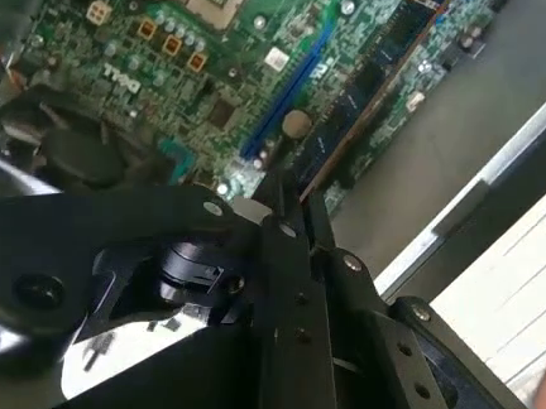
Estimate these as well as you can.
Prompt: Tell me the distance from the viewpoint to pixel (472,183). Use cm. Number only.
Response: 21.4

Prompt: How far is pixel (520,163) away from pixel (376,338) (cm)? Number only.
Response: 14.7

Prompt: 77 centimeters: is pixel (501,264) farther than that from the camera? (Y/N)
Response: N

Prompt: How far from the camera would you say pixel (376,338) is (cm)? Number only.
Response: 8.9

Prompt: How far does pixel (520,163) lie from the point of view of this shot (cm)? Number only.
Response: 20.4

Prompt: What distance separates pixel (202,234) from the camera (cm)? Number only.
Response: 10.3

